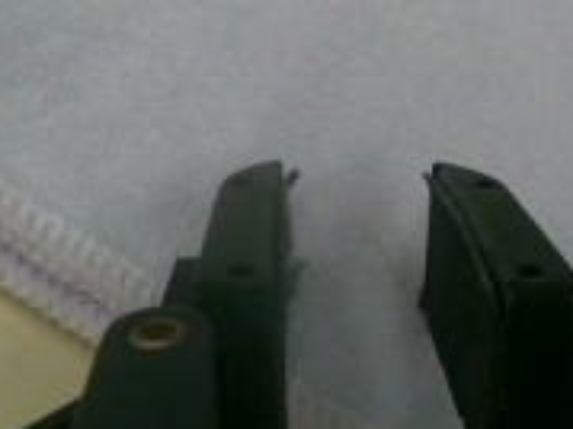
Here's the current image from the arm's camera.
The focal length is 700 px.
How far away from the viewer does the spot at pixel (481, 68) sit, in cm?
15.8

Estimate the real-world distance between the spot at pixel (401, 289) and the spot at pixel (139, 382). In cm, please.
7.3

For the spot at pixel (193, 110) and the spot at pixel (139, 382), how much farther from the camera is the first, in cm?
6.4

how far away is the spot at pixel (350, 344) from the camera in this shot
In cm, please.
11.9

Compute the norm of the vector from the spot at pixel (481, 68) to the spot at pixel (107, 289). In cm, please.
10.0

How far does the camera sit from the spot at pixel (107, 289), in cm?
10.6

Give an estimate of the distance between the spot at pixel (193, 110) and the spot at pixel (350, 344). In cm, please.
5.0

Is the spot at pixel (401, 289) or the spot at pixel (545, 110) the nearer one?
spot at pixel (401, 289)

